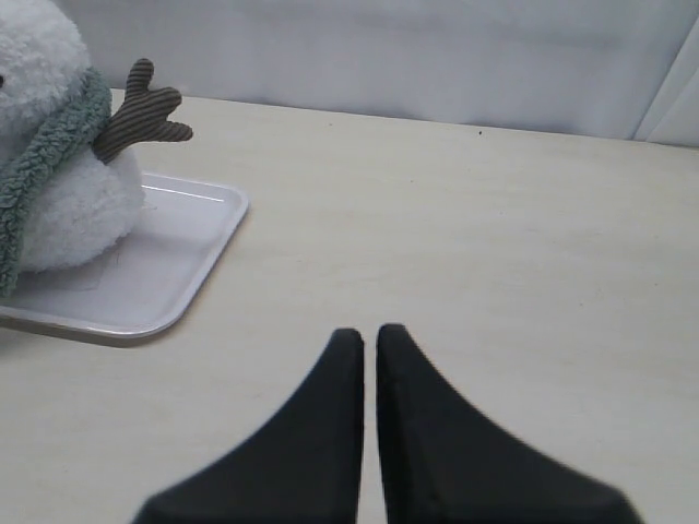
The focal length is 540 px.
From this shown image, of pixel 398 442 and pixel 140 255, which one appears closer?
pixel 398 442

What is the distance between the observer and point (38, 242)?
0.347 metres

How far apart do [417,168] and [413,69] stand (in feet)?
0.486

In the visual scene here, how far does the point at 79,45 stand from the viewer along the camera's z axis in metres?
0.338

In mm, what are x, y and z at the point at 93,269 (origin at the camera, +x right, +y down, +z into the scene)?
(-188, 21, 399)

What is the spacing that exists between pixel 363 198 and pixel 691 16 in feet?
1.401

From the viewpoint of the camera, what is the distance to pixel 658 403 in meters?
0.351

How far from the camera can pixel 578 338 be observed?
0.391 meters

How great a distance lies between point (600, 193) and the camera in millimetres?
571

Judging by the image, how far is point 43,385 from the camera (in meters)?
0.316

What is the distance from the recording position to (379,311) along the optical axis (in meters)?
0.393

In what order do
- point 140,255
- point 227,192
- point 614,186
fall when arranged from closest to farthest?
1. point 140,255
2. point 227,192
3. point 614,186

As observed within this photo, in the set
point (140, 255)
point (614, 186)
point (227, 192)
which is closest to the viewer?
point (140, 255)

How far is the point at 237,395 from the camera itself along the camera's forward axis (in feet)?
1.060

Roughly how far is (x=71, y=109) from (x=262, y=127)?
12.33 inches

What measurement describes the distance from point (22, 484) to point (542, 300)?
35.5 centimetres

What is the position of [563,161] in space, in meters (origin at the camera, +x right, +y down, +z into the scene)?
(0.249, -0.093, 0.629)

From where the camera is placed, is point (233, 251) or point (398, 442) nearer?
point (398, 442)

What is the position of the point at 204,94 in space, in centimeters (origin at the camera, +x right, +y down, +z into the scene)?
(-18.3, -18.7, 68.9)

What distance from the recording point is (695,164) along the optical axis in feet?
2.150

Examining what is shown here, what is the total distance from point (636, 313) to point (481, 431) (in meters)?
0.403

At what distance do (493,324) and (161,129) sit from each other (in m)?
0.270

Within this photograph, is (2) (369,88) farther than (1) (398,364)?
Yes
